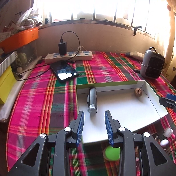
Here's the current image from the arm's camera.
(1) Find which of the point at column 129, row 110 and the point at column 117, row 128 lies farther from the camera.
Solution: The farther one is the point at column 129, row 110.
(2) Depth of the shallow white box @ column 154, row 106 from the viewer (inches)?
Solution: About 8.1 in.
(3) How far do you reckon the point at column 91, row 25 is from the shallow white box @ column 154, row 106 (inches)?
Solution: I'd say 21.6 in.
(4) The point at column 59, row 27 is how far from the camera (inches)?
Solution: Roughly 16.1 in from the viewpoint.
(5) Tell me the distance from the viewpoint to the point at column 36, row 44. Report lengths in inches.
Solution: Roughly 16.4 in from the viewpoint.
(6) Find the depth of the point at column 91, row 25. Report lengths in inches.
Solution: 16.7 in from the camera.
